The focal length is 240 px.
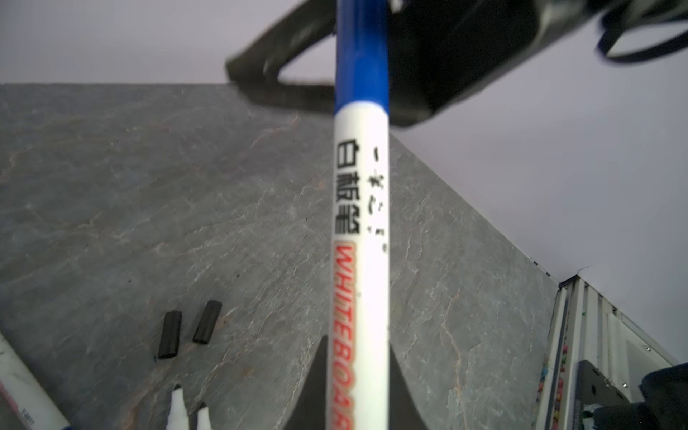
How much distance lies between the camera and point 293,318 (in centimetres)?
25.9

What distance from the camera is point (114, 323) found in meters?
0.205

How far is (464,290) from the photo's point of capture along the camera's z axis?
376mm

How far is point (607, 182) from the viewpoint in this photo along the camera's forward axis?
1.462ft

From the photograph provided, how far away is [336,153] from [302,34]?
6.5cm

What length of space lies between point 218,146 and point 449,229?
42.3 centimetres

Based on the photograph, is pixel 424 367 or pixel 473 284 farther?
pixel 473 284

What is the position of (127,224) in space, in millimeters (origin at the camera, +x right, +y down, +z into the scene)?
(-236, 13, 258)

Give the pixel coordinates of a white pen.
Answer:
[372,278]

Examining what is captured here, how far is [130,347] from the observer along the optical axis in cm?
19.9

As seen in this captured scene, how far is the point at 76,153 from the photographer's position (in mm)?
287

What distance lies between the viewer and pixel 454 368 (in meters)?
0.290

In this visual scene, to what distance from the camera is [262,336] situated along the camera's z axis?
238 mm

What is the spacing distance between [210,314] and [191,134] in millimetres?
274

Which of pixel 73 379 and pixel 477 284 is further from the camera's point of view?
pixel 477 284

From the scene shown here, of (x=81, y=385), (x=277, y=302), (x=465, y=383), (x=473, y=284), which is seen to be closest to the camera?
(x=81, y=385)

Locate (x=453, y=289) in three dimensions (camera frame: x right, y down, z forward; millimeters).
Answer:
(159, 111, 368)

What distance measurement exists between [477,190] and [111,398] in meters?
0.667
